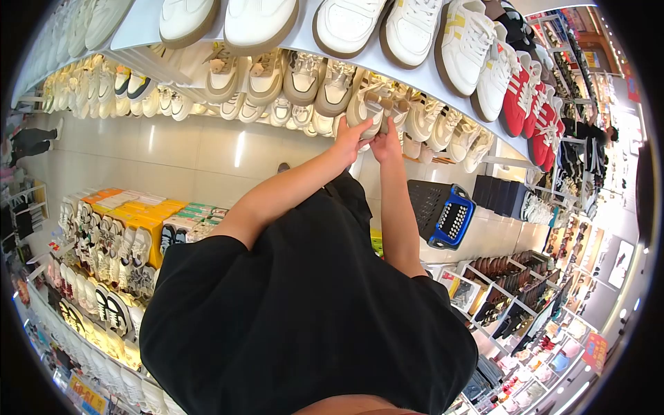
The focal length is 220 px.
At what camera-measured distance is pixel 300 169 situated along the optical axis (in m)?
0.452

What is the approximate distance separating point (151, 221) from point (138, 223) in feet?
0.262

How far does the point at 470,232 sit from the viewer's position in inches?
89.51

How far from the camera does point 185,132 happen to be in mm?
1252

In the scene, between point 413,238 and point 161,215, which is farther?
point 161,215

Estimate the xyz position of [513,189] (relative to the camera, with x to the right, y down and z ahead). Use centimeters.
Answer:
(164.9, -5.4, 134.3)

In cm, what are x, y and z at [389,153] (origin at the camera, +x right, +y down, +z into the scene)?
(16.4, -10.8, 53.0)

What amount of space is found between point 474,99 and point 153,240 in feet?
4.587

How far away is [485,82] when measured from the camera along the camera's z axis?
27.1cm

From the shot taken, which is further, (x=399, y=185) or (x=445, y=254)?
(x=445, y=254)

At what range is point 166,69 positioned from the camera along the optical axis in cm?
43.6

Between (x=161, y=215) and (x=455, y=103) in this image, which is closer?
(x=455, y=103)

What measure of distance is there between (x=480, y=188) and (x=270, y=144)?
2.021m

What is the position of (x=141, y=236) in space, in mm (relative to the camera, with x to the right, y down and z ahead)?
(-926, 208, 756)

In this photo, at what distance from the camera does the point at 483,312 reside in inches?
58.88

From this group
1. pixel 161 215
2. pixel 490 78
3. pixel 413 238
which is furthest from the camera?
pixel 161 215

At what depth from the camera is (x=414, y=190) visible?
149.2 cm

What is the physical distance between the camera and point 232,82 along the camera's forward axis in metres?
0.471

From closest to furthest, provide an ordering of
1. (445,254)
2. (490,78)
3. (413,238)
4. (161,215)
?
(490,78) < (413,238) < (161,215) < (445,254)

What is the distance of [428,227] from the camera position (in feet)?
3.632

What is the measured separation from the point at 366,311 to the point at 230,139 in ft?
4.561

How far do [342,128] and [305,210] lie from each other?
235mm

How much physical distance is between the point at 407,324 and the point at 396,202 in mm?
283
